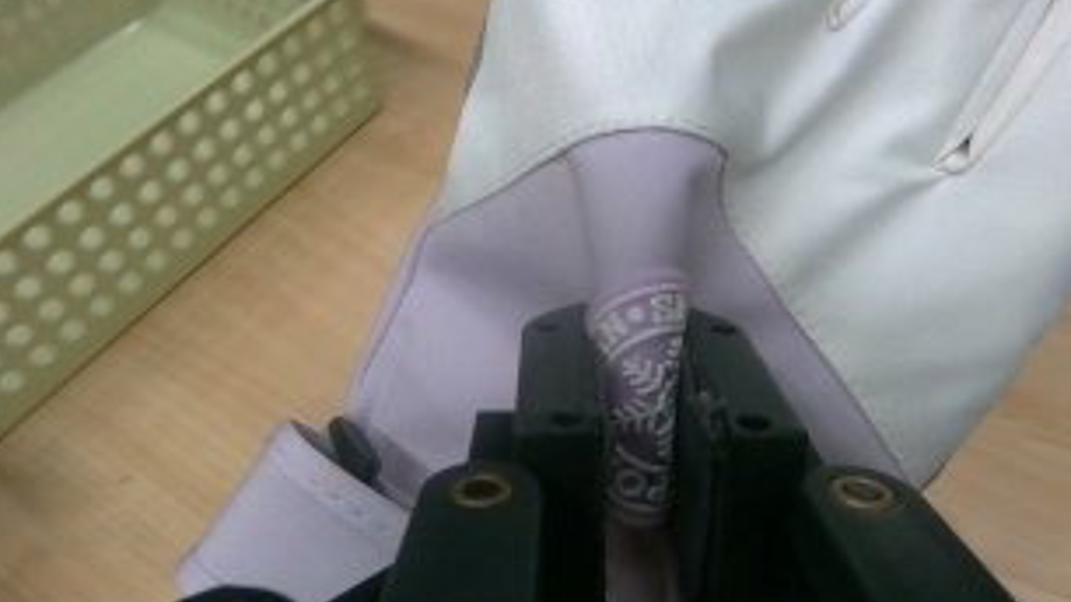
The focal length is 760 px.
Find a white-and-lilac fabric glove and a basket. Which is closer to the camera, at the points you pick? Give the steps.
White-and-lilac fabric glove: pixel (824, 124), depth ≈ 12.0 cm
Basket: pixel (92, 82), depth ≈ 44.5 cm
Depths: 12.0 < 44.5
Closer: white-and-lilac fabric glove
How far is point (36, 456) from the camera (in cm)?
31.3
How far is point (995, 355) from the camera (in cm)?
12.2
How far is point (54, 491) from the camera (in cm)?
30.5
